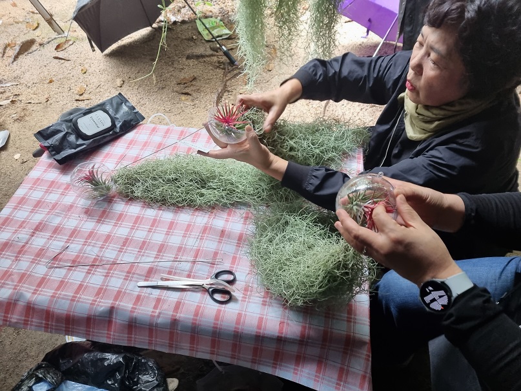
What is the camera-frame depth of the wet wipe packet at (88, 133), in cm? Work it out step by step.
Edge pixels: (42, 148), (132, 104)
True size parallel to the image plane: about 28.0 cm
Size in the image = sqrt((132 - 42)^2 + (148 - 104)^2) = 100 px
Focal length: about 390 px
Distance from the camera = focal length * true size / size in the image = 390 * 28.0 / 100 = 109.2 cm
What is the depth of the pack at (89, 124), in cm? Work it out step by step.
Edge pixels: (42, 149), (133, 105)
True size parallel to the image plane: about 28.3 cm
Size in the image = sqrt((133 - 42)^2 + (149 - 105)^2) = 101 px
Distance from the camera = focal length * true size / size in the image = 390 * 28.3 / 101 = 109.3 cm
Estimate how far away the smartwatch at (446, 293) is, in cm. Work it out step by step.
Edge pixels: (425, 307), (464, 272)
True size parallel to the image plane: about 6.1 cm
Size in the image = sqrt((464 - 425)^2 + (307 - 272)^2) = 52 px
Distance from the camera = focal length * true size / size in the image = 390 * 6.1 / 52 = 45.8 cm
